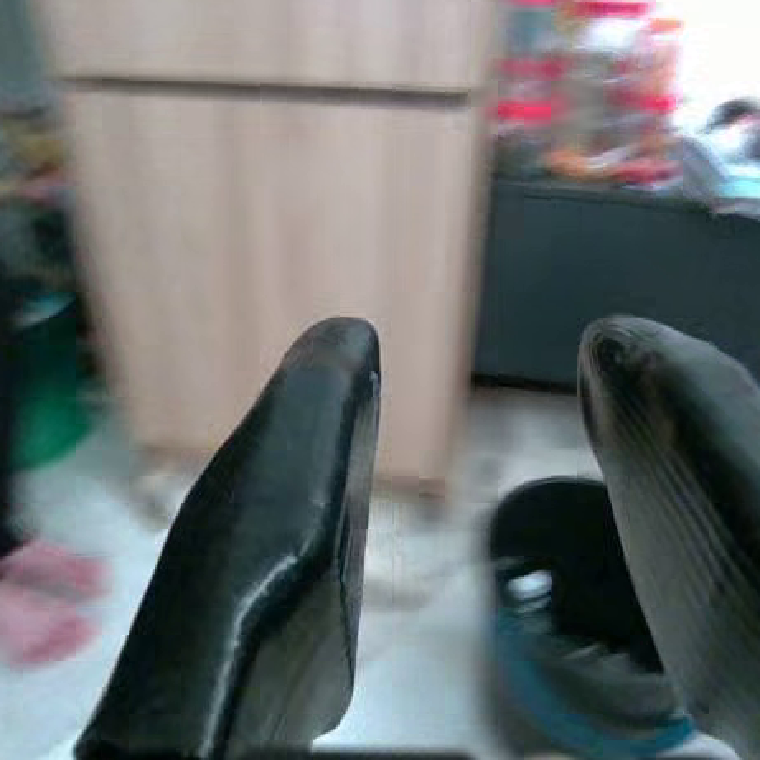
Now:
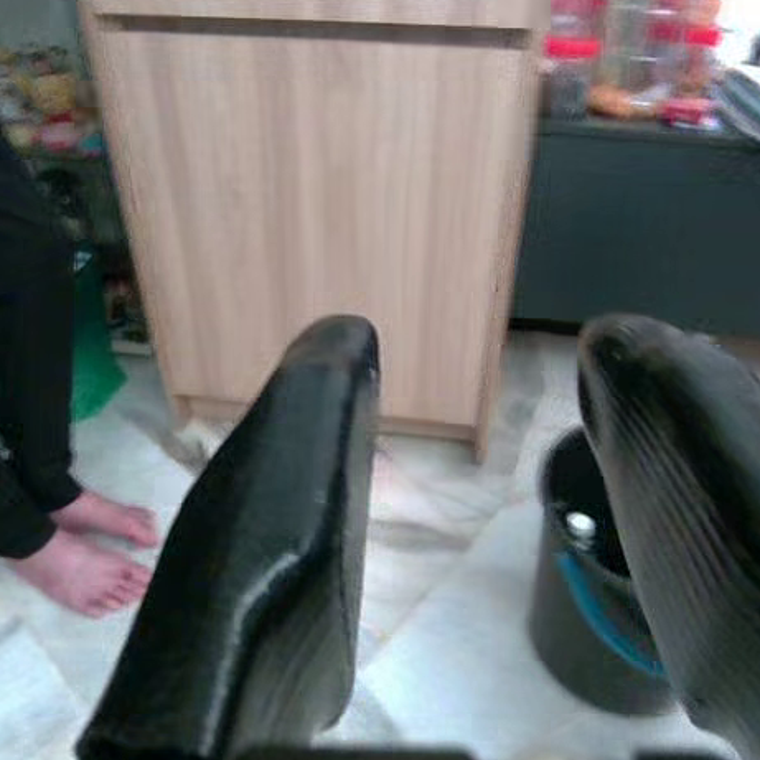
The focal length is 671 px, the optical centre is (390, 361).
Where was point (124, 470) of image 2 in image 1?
[79, 522]
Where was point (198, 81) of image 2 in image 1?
[160, 139]
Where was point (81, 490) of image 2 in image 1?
[33, 538]
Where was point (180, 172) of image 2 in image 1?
[143, 224]
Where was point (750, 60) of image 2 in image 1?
[706, 128]
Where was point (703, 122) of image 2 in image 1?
[653, 185]
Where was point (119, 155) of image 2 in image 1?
[84, 208]
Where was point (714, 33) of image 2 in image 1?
[667, 102]
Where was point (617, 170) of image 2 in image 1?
[572, 229]
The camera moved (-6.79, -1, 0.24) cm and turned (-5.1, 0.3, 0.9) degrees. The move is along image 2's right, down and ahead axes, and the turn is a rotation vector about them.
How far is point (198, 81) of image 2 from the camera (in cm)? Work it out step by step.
Match in image 1: (160, 139)
Lens distortion: small
Corrected for the turn = (160, 139) rotated by (5.1, -0.3, -0.9) degrees = (144, 74)
Parallax in x = 144 - 198 = -54 px
Pixels from centre = 144 - 390 = -246 px
Depth = (focal length * move right - pixels from centre * move ahead) / parallax = (671 * (-6.79) - (-246) * 0.24) / (-54) = (-4556.09 - (-59.04)) / (-54) = -4497.05 / (-54) = 83.3 cm
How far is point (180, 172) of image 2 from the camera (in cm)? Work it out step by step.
Match in image 1: (143, 224)
Lens distortion: small
Corrected for the turn = (143, 224) rotated by (5.1, -0.3, -0.9) degrees = (131, 164)
Parallax in x = 131 - 180 = -49 px
Pixels from centre = 131 - 390 = -259 px
Depth = (focal length * move right - pixels from centre * move ahead) / parallax = (671 * (-6.79) - (-259) * 0.24) / (-49) = (-4556.09 - (-62.16)) / (-49) = -4493.93 / (-49) = 91.7 cm
